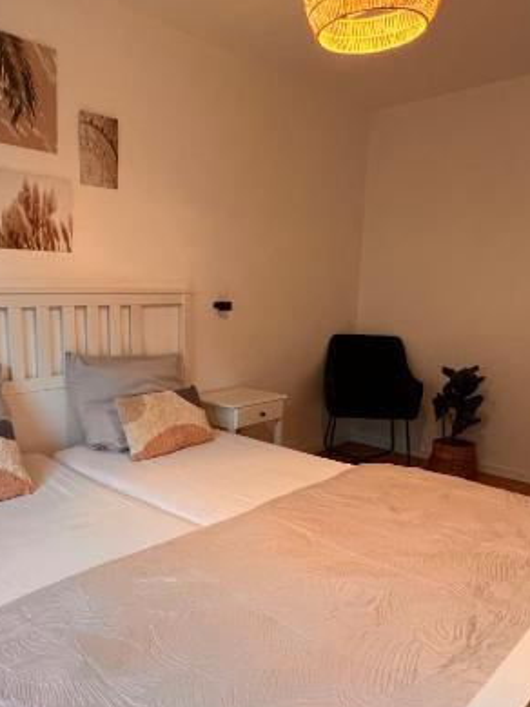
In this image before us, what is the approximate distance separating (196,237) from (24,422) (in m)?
1.38

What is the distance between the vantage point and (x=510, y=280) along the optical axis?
3.86 meters

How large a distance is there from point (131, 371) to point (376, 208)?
100 inches

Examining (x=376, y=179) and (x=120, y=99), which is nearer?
(x=120, y=99)

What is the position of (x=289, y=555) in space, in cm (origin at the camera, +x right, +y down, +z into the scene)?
(6, 54, 149)

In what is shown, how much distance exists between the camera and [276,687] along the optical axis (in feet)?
3.20

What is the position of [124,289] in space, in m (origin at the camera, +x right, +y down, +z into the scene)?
(-0.69, -0.29, 2.71)

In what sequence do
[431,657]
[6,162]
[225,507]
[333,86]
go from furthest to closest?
[333,86], [6,162], [225,507], [431,657]

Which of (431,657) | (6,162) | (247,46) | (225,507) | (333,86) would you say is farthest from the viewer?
(333,86)

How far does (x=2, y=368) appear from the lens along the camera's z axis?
2246mm

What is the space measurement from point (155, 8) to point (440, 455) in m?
2.98

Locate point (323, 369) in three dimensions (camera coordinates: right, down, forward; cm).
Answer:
(40, 14, 425)

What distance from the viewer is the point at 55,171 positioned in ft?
7.99

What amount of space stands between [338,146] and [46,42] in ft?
7.15

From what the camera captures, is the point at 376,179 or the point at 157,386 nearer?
the point at 157,386

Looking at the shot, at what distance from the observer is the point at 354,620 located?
3.95 ft

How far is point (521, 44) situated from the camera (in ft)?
10.6

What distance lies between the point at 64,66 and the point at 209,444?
172cm

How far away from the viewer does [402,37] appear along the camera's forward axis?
159cm

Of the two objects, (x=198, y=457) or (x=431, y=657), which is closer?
(x=431, y=657)

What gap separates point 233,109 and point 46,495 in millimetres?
2347

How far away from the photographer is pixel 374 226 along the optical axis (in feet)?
14.4

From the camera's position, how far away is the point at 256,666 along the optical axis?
103 cm
